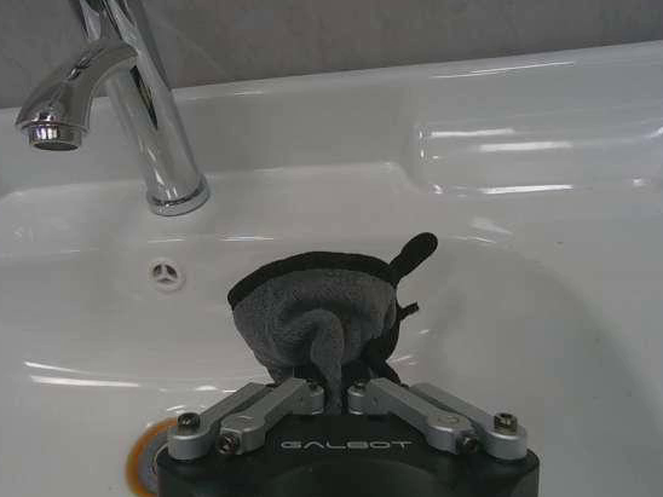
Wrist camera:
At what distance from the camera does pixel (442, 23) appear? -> The depth is 0.361 metres.
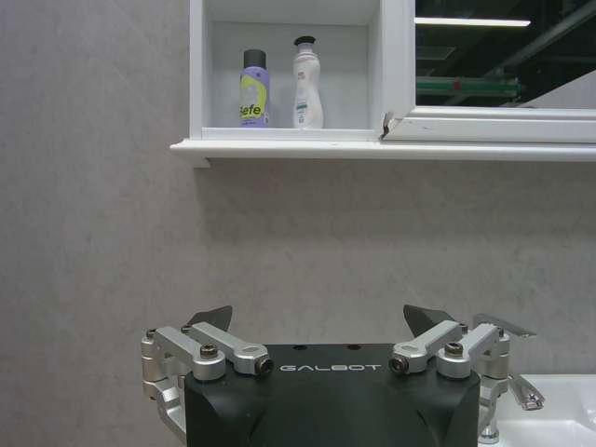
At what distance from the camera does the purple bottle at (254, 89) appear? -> The depth is 0.535 metres.
